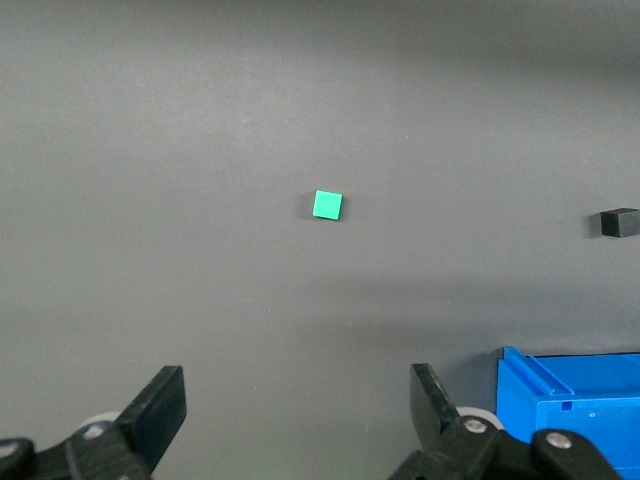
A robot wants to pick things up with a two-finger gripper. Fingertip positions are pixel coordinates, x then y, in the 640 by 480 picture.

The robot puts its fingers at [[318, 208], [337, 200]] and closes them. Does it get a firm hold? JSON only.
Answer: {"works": false, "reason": "too_narrow"}

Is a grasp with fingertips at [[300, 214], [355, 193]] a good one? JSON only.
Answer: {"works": true}

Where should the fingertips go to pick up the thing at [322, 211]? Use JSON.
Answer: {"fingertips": [[308, 201], [346, 207]]}

